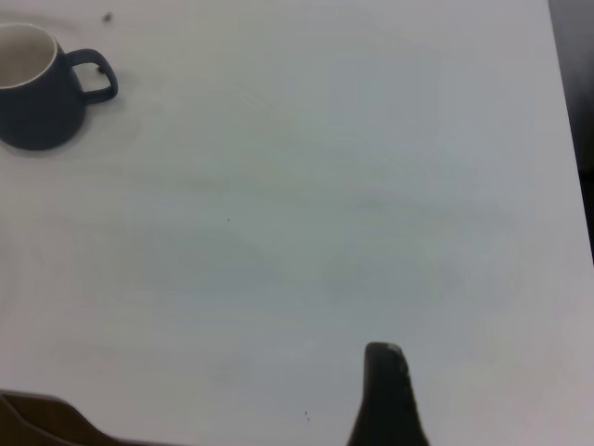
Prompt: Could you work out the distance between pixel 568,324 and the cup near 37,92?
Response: 0.500 metres

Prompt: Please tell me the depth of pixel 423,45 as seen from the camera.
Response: 0.644 metres

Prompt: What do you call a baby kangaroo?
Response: A joey

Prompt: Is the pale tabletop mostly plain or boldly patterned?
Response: Mostly plain

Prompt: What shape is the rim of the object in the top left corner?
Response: Round

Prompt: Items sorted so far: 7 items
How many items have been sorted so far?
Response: 7 items

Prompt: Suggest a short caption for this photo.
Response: Dark mug on a pale tabletop

